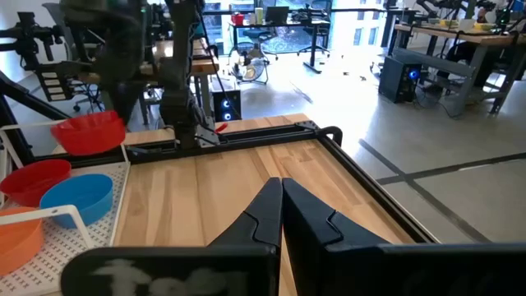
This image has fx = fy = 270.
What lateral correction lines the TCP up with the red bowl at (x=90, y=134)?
Left: 28.8 centimetres
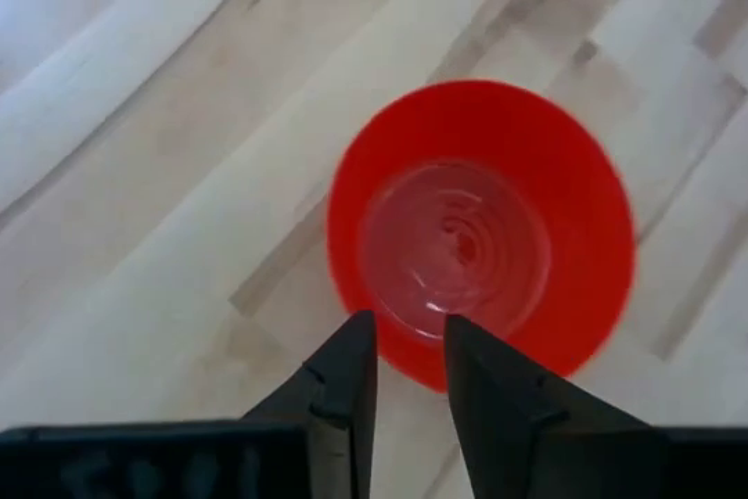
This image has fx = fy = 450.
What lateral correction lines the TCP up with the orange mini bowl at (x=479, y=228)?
Right: 3.9 centimetres
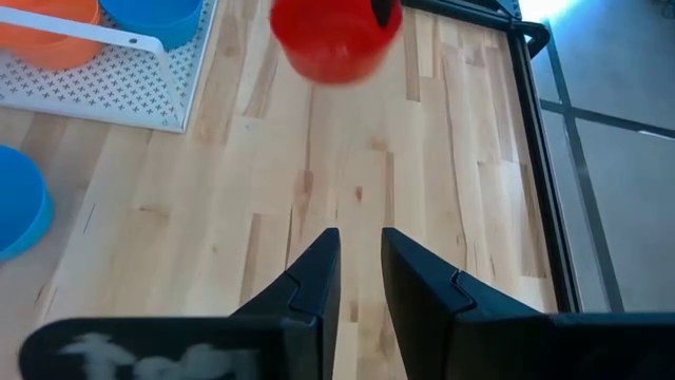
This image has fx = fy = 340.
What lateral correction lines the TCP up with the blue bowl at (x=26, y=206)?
Left: 31.5 centimetres
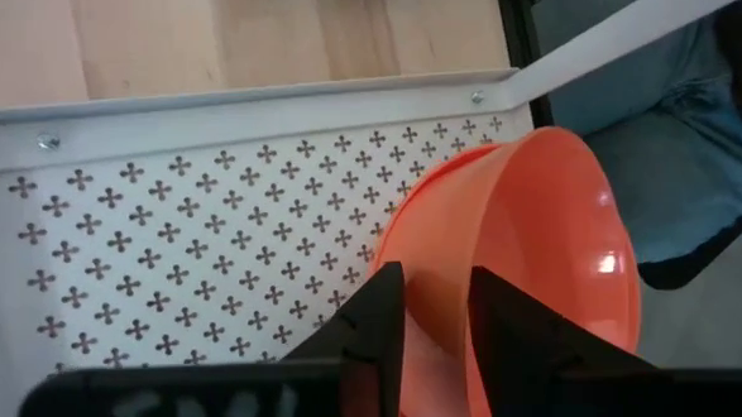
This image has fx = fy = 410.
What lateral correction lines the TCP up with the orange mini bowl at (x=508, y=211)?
Right: 3.2 centimetres
